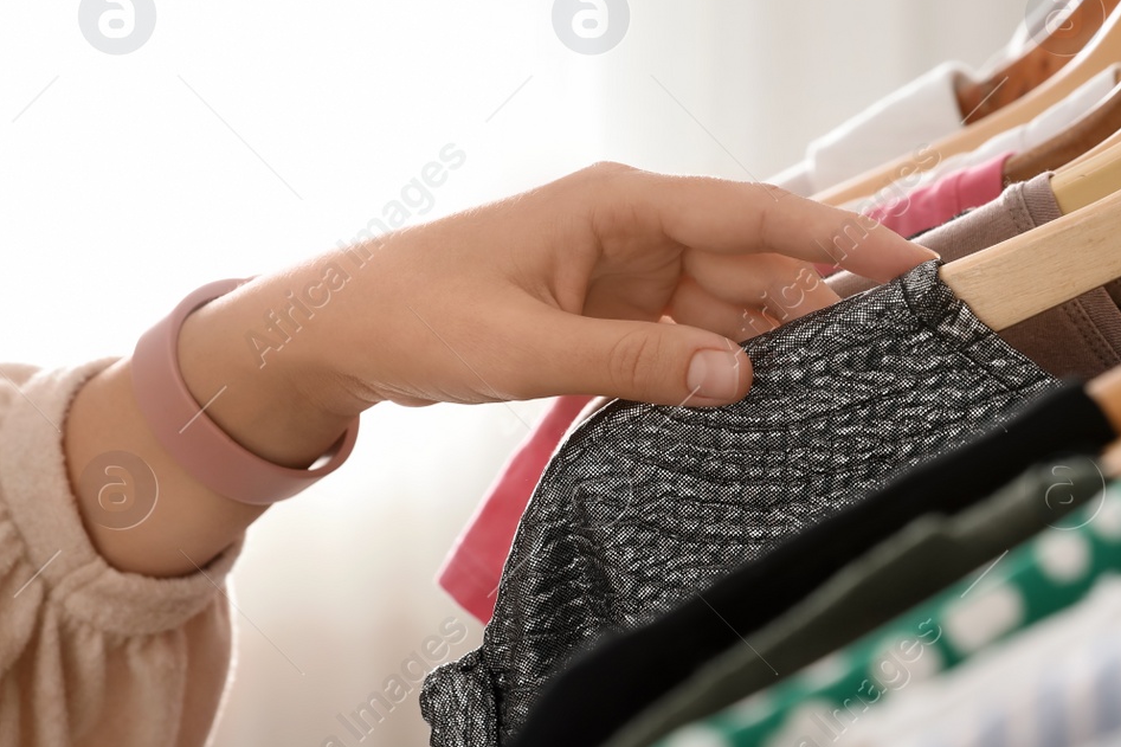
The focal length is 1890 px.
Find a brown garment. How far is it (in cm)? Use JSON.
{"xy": [1075, 320], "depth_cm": 49.8}
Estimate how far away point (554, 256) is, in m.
0.544
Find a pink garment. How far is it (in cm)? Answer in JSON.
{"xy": [506, 513], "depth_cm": 57.6}
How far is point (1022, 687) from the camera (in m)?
0.315
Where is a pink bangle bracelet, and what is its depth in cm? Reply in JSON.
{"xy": [203, 430], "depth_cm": 54.9}
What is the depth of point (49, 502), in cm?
54.6
